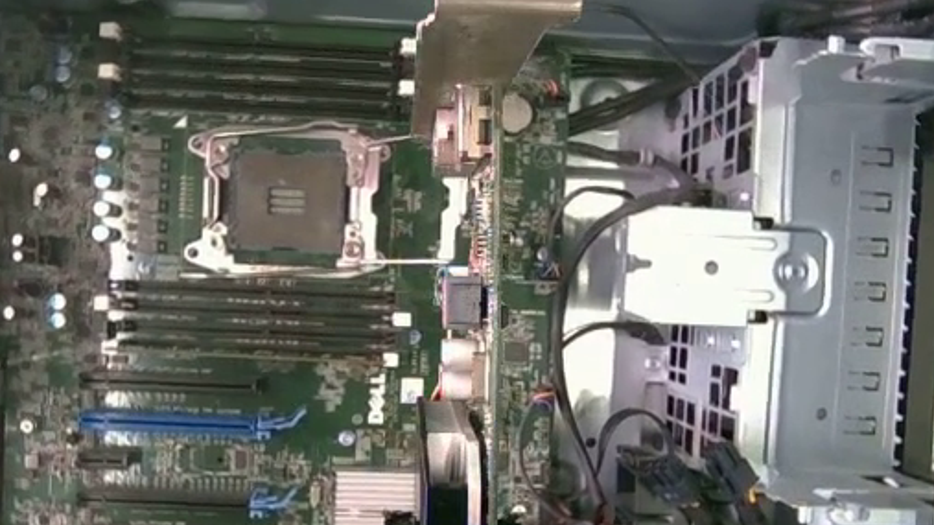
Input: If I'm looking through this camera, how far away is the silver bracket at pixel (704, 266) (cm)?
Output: 30.0 centimetres.
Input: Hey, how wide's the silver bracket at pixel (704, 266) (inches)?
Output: 1.9 inches.
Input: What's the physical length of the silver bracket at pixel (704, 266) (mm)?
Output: 84 millimetres.
